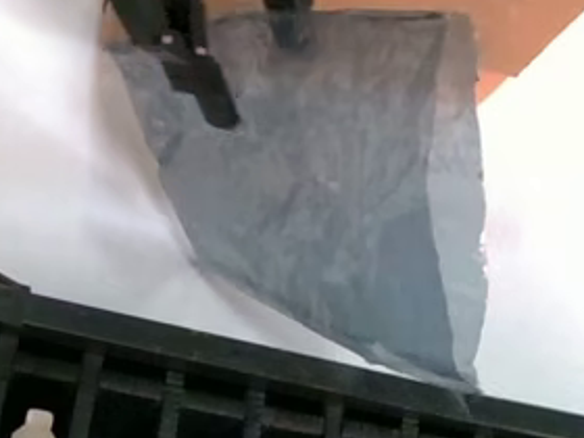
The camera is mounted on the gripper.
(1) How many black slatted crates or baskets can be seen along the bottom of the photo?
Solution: Just one
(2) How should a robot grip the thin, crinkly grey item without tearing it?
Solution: Pinch it gently by an edge
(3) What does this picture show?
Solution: A thin, grey, slightly see-through sheet or bag hangs near black gripper parts, above a black slatted basket or crate on a white surface.
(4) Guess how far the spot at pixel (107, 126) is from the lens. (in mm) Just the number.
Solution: 563
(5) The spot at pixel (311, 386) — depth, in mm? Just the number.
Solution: 388
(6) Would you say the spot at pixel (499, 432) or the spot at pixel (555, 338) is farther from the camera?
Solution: spot at pixel (555, 338)
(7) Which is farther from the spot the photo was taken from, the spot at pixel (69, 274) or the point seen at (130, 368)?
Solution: spot at pixel (69, 274)
